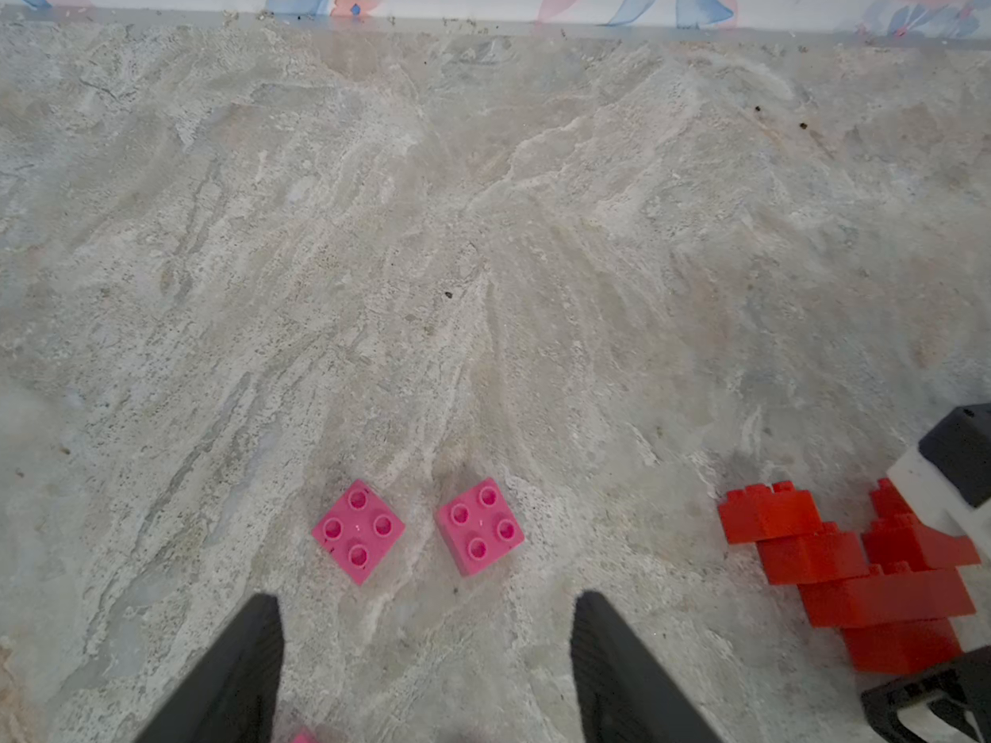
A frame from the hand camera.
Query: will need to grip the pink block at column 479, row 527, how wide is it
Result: About 34 millimeters.
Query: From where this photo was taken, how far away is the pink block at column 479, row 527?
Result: Estimated at 253 millimeters.
